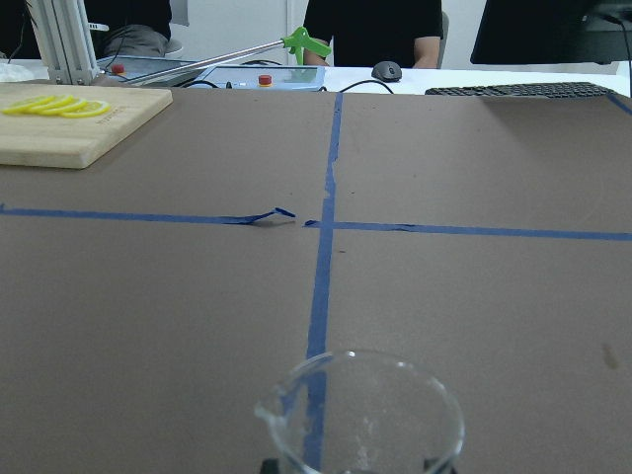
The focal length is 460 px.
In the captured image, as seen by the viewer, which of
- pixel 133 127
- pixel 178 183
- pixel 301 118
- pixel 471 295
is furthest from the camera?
pixel 301 118

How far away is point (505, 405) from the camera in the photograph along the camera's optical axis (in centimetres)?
21.9

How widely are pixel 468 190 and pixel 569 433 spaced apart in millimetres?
249

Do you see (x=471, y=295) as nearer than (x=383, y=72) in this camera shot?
Yes

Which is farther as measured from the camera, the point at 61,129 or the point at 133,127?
the point at 133,127

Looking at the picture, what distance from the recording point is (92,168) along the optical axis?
1.460 ft

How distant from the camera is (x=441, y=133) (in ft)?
1.793

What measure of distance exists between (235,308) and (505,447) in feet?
0.521

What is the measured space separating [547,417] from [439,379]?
0.051m

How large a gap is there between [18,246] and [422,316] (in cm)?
28.6

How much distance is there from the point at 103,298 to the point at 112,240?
2.71 inches

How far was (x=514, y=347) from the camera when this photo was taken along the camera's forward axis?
0.251 meters

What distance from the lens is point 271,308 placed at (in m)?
0.275

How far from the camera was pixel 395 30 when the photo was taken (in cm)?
157.8

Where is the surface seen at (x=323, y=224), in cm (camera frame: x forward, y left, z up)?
(36.1, -0.5, 0.9)

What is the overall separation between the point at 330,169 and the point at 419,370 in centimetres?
26.5

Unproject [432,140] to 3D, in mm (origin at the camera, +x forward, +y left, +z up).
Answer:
(526, -132, 109)

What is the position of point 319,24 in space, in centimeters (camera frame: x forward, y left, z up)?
(164.1, -0.8, 76.0)

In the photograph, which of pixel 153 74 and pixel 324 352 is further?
pixel 153 74

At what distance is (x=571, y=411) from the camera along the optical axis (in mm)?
216

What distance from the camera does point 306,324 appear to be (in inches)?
10.38

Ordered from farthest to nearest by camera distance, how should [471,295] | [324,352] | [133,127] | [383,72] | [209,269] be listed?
[383,72]
[133,127]
[209,269]
[471,295]
[324,352]

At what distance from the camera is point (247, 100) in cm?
65.6
